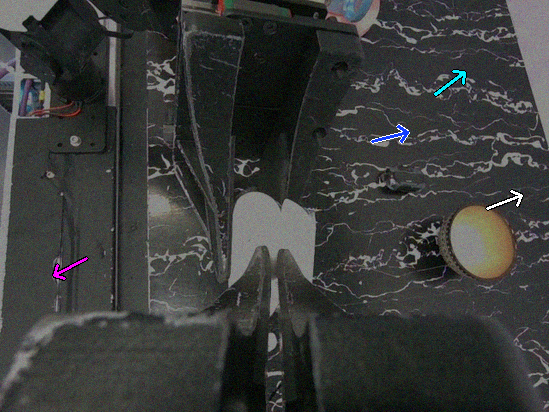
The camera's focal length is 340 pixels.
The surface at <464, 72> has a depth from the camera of 618 millimetres.
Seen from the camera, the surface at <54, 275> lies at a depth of 404 millimetres.
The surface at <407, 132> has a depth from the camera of 561 millimetres.
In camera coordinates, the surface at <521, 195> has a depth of 578 millimetres.
